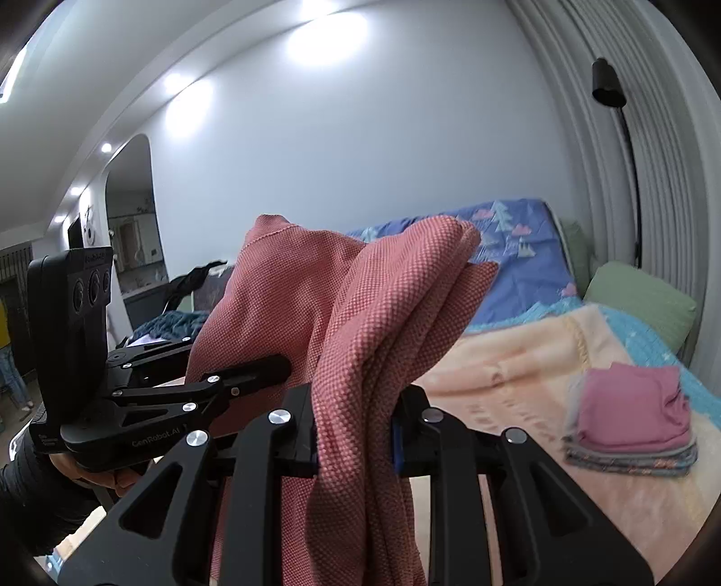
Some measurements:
Operator: Quick check: how far is point (136, 318) from point (421, 354)?
[A] 2.0 metres [B] 1.1 metres [C] 3.5 metres
Robot: C
Operator: Quick check: how far is point (340, 222) from point (248, 161)?
[A] 1.2 metres [B] 0.7 metres
Robot: B
Operator: Quick check: how far is point (313, 194) from point (148, 313)?
[A] 1.0 metres [B] 0.7 metres [C] 2.6 metres [D] 1.7 metres
Robot: C
Operator: Which is the more faraway one, point (136, 318) or point (421, 354)?
[A] point (421, 354) [B] point (136, 318)
Robot: B
Operator: Depth reading at point (148, 313)?
[A] 1.3 metres [B] 2.6 metres [C] 10.1 metres [D] 5.1 metres
Robot: B
Operator: How far is point (313, 194) from where the picture was taken?
[A] 4.9 metres [B] 1.4 metres [C] 2.6 metres
Robot: B
Operator: Can you tell how far point (248, 161) is from the camera?
[A] 0.7 metres [B] 1.4 metres
Robot: B
